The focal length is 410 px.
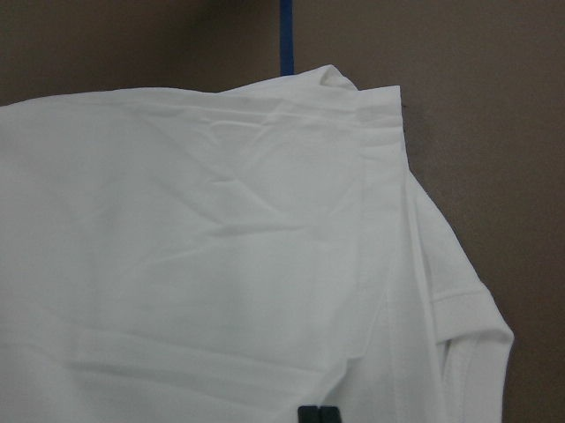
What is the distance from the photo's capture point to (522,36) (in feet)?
0.964

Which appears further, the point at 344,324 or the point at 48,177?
the point at 48,177

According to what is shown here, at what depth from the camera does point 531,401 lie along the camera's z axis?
188 millimetres

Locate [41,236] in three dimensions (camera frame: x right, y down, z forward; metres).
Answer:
(-0.153, 0.017, 0.257)

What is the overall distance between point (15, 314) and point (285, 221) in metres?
0.161

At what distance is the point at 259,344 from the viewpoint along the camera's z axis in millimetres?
207

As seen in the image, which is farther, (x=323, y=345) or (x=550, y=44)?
(x=550, y=44)

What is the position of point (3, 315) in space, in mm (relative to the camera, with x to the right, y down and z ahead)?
(-157, 60, 228)

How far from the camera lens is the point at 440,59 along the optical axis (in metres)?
0.291

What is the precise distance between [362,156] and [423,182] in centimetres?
4.1

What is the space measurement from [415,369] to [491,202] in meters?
0.108

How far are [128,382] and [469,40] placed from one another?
313mm

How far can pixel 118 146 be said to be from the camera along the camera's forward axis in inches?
11.19

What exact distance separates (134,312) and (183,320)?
29mm

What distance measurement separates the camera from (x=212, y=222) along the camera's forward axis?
249mm

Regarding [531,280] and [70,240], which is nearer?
[531,280]

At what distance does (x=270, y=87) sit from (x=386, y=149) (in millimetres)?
94

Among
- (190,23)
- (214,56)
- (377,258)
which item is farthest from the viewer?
(190,23)

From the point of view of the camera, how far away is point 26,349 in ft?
0.700

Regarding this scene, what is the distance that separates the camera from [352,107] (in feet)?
0.908

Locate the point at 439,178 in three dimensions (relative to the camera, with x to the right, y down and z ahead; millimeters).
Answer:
(94, -19, 248)

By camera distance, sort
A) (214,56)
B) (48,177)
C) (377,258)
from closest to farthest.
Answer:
(377,258), (48,177), (214,56)

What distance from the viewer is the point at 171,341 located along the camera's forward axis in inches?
8.43
